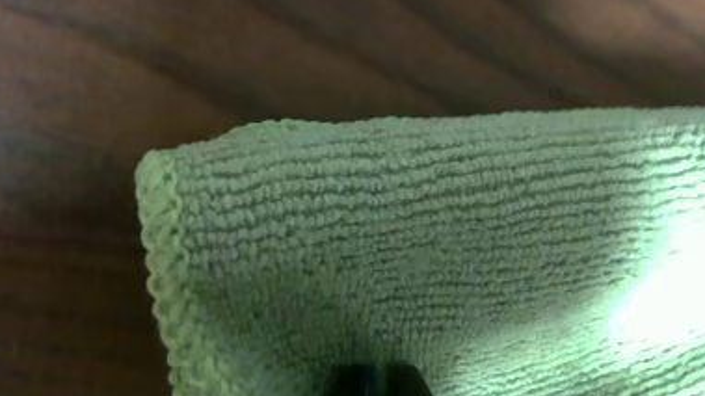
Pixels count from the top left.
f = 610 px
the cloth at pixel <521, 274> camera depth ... 10.4 centimetres
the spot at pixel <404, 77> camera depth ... 9.6 centimetres
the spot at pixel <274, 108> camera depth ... 8.8 centimetres
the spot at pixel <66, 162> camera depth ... 7.8 centimetres
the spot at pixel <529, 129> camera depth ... 10.1 centimetres
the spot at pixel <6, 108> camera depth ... 7.4 centimetres
